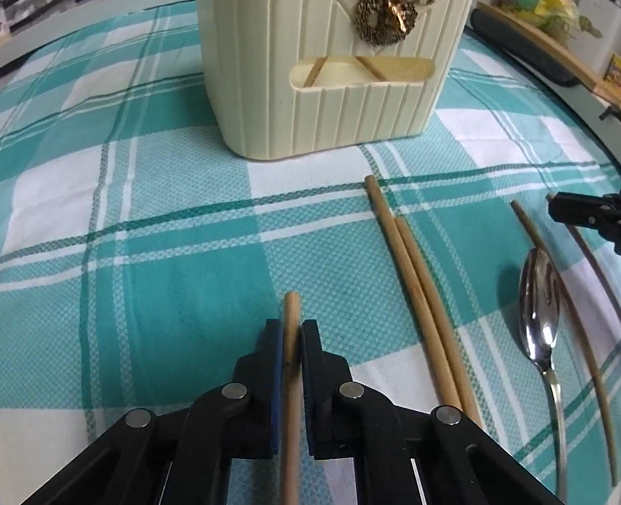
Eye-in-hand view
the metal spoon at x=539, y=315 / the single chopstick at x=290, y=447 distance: 5.3 in.
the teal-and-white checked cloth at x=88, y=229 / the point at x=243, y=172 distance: 3.8 in.
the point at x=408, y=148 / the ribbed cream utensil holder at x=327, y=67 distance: 3.6 in.
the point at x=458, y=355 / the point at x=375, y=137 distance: 5.7 in.
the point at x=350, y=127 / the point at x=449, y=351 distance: 5.4 in.
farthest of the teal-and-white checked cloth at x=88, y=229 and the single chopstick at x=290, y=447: The teal-and-white checked cloth.
